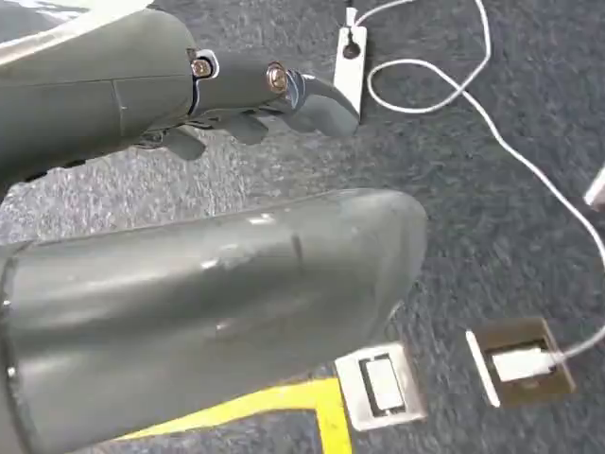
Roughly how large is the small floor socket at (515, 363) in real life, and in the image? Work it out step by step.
Actual size ≈ 12.1 cm
Edge pixels: (480, 375), (557, 349)
Size in pixels = √((557 - 480)² + (375 - 349)²) = 81 px
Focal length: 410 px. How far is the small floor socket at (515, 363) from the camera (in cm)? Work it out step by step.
Distance = focal length · actual size / size in pixels = 410 · 12.1 / 81 = 61.2 cm
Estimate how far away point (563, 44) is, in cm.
79.2
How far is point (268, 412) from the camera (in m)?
0.675
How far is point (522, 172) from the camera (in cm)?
72.1
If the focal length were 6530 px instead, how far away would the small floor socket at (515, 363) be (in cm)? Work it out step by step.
Distance = focal length · actual size / size in pixels = 6530 · 12.1 / 81 = 975.5 cm
